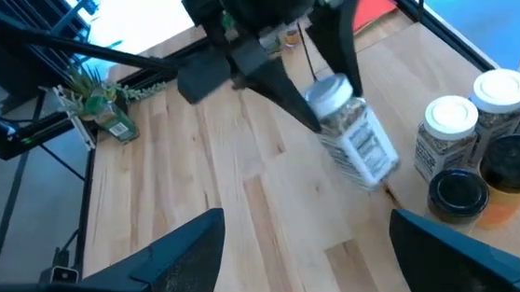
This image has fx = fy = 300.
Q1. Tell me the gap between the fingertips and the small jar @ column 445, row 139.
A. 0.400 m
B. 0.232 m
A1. B

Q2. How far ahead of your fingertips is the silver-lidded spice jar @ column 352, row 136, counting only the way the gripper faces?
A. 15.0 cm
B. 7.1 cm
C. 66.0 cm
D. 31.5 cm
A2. A

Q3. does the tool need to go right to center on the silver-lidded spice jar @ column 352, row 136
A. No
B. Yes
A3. B

